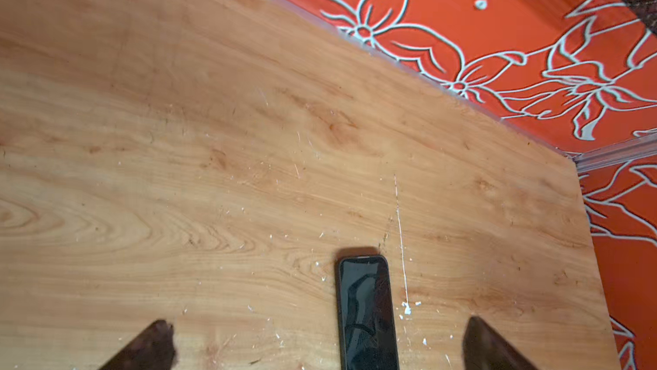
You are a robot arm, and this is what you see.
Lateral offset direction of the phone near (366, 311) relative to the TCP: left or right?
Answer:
Right
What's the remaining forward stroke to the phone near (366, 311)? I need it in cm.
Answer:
17.3 cm
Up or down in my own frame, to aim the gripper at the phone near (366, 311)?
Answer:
Down
